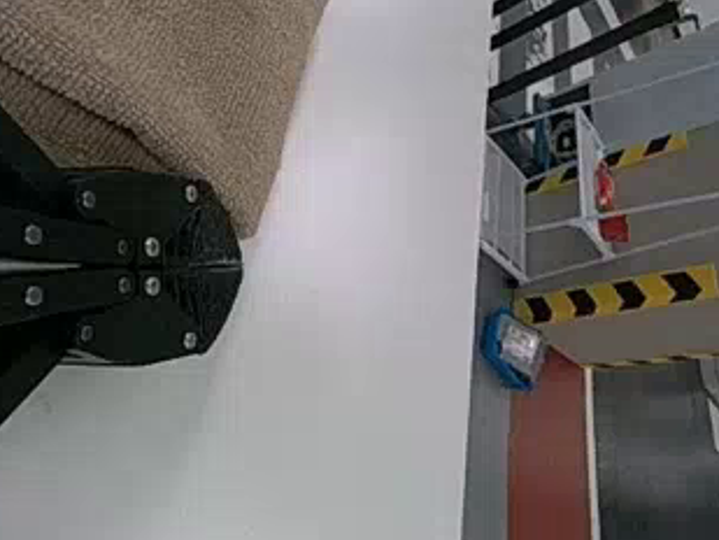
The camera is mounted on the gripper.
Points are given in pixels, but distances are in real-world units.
[INFO] point-to-point distance the spot at <631, 189>–the spot at <59, 61>: 86.6 inches.
[INFO] camera range to the spot at <238, 494>: 8.6 inches.
[INFO] the spot at <359, 382> range from camera: 11.0 inches.
[INFO] larger camera distance the spot at <108, 40> or the spot at <631, 189>: The spot at <631, 189>.
[INFO] the spot at <645, 478> distance from lens: 123.6 inches.
[INFO] the spot at <645, 478>–the spot at <108, 40> distance: 150.7 inches.
[INFO] lens-to-spot at <24, 510> distance: 6.4 inches.
